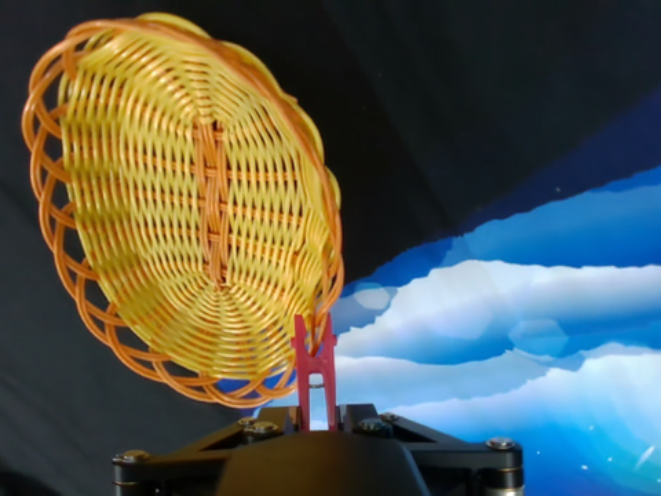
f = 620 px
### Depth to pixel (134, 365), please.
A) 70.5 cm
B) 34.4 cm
B

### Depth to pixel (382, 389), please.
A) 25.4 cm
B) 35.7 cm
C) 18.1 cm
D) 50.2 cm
B

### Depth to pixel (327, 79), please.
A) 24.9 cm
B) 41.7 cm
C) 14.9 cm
A

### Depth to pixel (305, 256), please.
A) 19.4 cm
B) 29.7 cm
B

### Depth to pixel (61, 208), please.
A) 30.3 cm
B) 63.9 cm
A

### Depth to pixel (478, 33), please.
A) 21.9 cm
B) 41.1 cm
A

